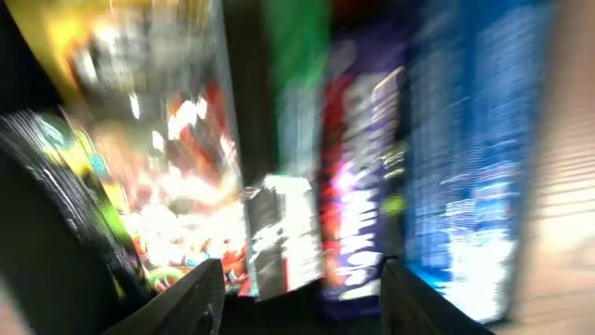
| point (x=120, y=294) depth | 16.0 centimeters |
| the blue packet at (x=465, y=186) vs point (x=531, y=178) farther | point (x=531, y=178) |
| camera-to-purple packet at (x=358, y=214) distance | 12.5 centimeters |
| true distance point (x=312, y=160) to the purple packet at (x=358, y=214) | 3.5 centimeters |
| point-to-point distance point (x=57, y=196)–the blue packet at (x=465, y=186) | 15.9 centimeters |
